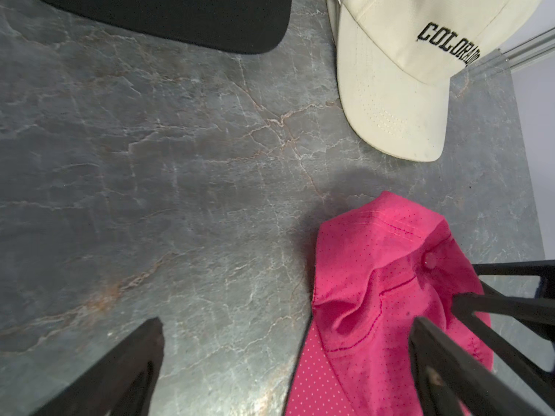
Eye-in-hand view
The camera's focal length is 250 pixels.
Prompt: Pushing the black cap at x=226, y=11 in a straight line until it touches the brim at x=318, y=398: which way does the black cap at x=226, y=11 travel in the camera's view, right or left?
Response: right

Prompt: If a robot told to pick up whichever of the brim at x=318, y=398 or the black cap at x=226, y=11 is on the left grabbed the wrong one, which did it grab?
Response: the brim

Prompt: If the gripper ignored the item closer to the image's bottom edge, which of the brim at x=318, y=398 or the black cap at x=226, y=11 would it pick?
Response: the black cap

